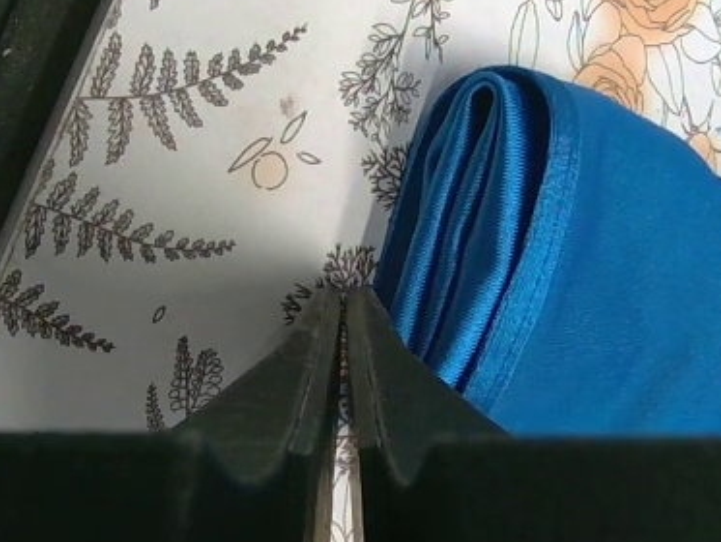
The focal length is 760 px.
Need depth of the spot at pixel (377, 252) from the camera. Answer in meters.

0.159 meters

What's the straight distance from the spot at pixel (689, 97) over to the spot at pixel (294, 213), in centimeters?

11.8 centimeters

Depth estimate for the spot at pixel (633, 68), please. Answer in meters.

0.187 meters

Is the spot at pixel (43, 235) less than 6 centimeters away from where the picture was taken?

no

